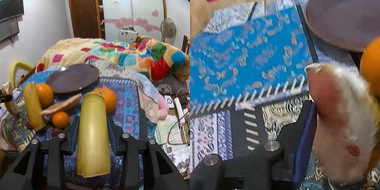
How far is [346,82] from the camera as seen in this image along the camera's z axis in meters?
0.105

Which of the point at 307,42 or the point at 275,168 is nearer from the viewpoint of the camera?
the point at 275,168

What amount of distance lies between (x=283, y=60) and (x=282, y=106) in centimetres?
6.7

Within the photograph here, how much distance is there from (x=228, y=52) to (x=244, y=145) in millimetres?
146

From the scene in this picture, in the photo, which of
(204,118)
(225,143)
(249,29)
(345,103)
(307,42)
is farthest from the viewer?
(249,29)

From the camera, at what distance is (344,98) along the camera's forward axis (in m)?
0.104

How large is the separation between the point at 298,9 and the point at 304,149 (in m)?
0.286

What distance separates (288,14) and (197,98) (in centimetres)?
19.0

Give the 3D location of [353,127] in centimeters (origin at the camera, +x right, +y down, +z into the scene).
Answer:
(3.5, 1.8, 10.5)

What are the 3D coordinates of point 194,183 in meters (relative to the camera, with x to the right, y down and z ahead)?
(-0.036, 0.034, 0.069)

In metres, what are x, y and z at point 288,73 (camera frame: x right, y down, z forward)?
(0.005, -0.026, 0.255)

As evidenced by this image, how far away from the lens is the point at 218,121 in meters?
0.243

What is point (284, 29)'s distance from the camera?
30.1 centimetres

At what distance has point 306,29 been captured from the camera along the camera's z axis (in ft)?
0.954

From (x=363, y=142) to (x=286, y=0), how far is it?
414mm

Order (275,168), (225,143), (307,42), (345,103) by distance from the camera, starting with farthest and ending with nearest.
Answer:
(307,42)
(225,143)
(345,103)
(275,168)

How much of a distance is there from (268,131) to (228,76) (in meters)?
0.103

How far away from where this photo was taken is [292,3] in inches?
17.31

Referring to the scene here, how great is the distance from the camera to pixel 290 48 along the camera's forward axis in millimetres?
278

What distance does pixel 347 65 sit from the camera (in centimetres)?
23.9

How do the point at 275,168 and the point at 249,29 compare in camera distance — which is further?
the point at 249,29

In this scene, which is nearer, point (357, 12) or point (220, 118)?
point (220, 118)

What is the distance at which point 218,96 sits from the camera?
0.865 ft
